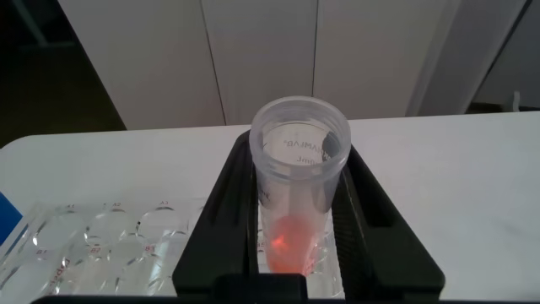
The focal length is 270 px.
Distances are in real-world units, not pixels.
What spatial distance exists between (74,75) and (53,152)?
236.9 cm

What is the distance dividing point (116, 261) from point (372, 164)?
258 mm

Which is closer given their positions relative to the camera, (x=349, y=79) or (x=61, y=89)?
(x=349, y=79)

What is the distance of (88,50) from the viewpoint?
0.894 metres

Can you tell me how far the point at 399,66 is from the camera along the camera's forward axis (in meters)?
0.830

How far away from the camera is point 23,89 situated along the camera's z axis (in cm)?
214.9

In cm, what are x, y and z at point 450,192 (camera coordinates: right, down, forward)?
(18.6, 4.2, 27.0)

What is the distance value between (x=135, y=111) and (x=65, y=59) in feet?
6.662

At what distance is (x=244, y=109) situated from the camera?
1.218 meters

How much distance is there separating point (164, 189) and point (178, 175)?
0.023 meters

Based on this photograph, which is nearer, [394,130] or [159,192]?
[159,192]

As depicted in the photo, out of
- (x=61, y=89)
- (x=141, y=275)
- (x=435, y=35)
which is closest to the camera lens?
(x=141, y=275)

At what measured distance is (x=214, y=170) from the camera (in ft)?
1.029

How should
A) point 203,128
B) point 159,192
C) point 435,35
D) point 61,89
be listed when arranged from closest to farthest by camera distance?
point 159,192
point 203,128
point 435,35
point 61,89

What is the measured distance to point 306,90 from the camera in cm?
114.9

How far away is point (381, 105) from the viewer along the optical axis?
95.1cm

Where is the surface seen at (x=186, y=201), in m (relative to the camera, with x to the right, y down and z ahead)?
(-0.060, 0.039, 0.209)

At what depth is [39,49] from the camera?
104.79 inches

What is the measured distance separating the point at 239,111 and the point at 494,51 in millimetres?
932

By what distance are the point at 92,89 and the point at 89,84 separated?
9.0 centimetres

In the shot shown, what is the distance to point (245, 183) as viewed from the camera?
9.4cm

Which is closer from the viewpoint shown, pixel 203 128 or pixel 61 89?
pixel 203 128

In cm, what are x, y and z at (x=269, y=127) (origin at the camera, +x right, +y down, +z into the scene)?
(0.2, -0.9, 10.7)
